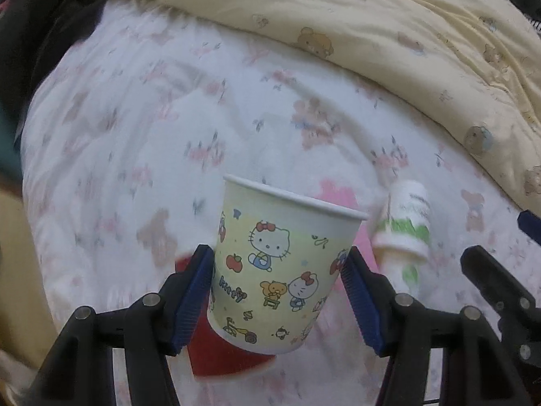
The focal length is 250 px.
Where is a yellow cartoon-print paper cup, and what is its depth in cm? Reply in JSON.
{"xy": [280, 275], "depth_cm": 8.5}
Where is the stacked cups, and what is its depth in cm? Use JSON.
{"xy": [402, 235], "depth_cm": 22.3}
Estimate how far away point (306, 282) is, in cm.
8.6
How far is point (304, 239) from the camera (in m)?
0.08
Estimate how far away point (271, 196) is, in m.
0.08
